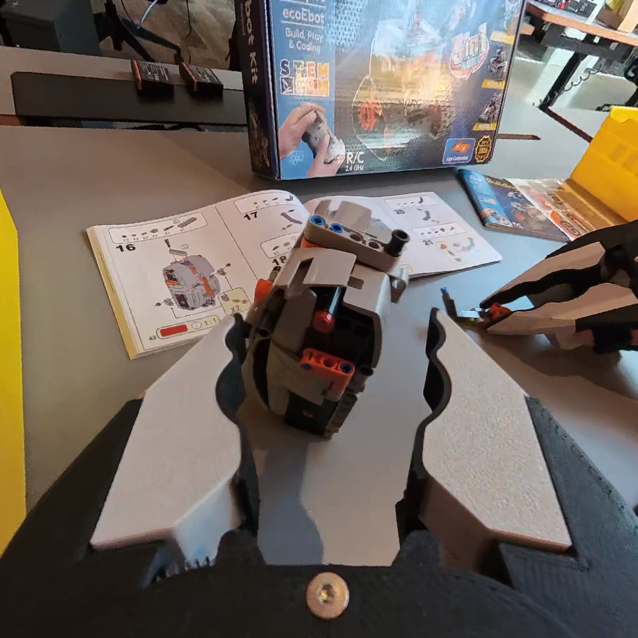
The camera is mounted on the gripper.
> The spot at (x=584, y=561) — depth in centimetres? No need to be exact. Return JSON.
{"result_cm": 5}
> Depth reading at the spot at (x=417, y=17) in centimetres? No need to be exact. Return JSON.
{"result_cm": 35}
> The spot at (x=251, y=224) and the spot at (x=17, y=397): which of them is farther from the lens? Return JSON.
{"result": "spot at (x=251, y=224)"}
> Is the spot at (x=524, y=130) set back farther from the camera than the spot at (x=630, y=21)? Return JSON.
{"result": false}
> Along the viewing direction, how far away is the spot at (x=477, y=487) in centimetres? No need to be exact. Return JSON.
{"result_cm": 6}
